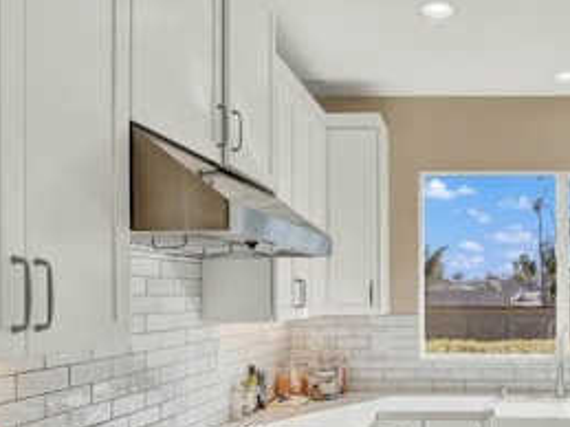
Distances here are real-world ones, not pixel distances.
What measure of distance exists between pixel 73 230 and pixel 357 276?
235 cm

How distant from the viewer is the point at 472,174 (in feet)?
12.7

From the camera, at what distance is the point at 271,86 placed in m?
2.63

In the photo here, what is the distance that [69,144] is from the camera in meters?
1.42

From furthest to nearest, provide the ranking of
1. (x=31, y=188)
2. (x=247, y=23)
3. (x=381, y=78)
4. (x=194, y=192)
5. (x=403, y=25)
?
(x=381, y=78), (x=403, y=25), (x=247, y=23), (x=194, y=192), (x=31, y=188)

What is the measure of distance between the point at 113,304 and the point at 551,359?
2.90m

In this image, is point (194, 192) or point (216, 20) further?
point (216, 20)

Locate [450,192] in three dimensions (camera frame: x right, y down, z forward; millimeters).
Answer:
(1008, -133, 3912)

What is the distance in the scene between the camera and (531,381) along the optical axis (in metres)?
3.55

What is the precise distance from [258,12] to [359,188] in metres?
1.36

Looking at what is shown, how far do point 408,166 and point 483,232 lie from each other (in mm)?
605

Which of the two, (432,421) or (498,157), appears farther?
(498,157)

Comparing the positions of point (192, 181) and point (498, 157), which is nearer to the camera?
point (192, 181)

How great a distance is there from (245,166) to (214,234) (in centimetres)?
73

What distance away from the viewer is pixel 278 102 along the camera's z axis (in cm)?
284

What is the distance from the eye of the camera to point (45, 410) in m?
1.86

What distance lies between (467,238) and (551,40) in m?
1.34

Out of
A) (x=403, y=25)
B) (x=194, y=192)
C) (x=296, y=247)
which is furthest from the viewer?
(x=403, y=25)

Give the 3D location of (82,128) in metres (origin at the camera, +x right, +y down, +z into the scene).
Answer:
(-0.38, -0.16, 1.47)

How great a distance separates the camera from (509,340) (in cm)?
371

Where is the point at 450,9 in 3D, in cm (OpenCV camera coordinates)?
(69, -84, 273)

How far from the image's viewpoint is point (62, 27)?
1428 mm

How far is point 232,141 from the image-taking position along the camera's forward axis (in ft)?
7.31
